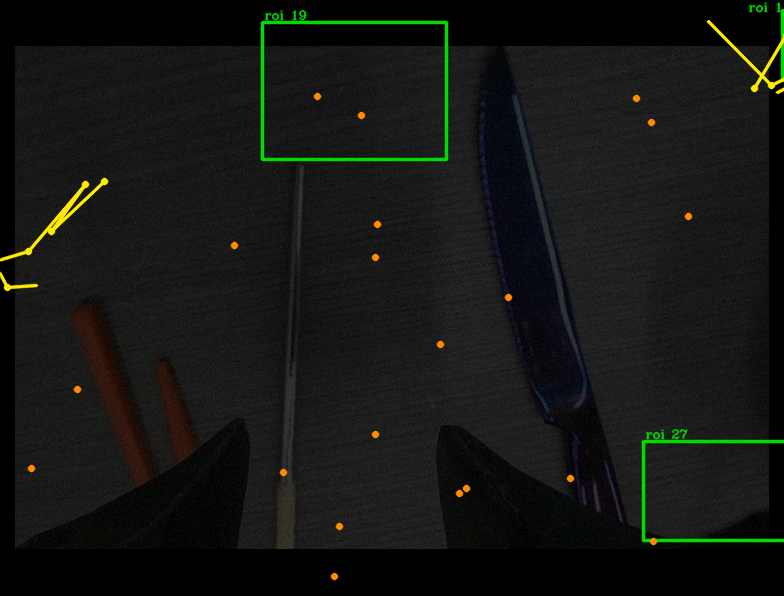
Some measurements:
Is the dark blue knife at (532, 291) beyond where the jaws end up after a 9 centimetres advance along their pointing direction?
No.
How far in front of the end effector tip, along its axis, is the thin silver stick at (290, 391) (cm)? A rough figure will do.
3 centimetres.
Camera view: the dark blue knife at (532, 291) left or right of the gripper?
Right.
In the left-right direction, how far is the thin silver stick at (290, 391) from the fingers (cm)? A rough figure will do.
2 centimetres to the left.
